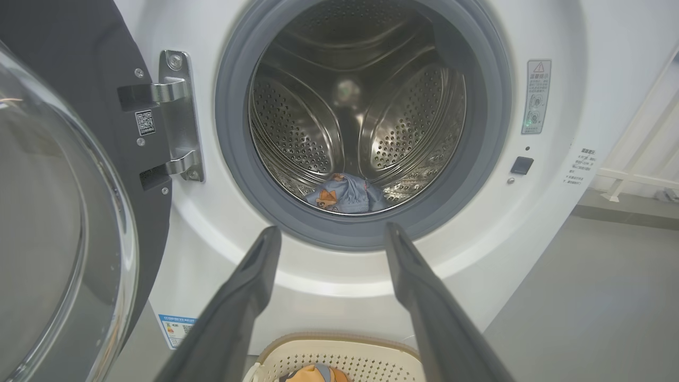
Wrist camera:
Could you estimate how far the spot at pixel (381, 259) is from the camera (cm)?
Roughly 37.9 cm
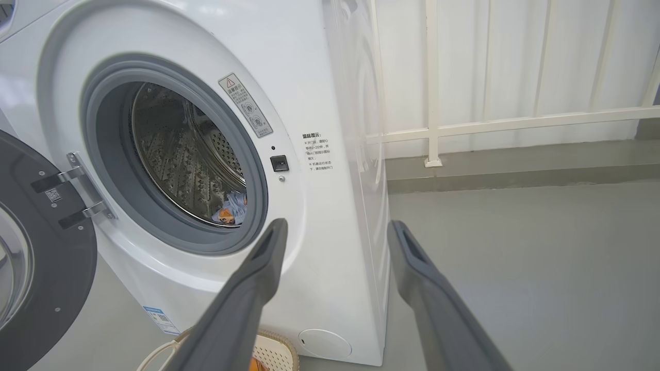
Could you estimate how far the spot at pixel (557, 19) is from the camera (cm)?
Roughly 71.6 cm
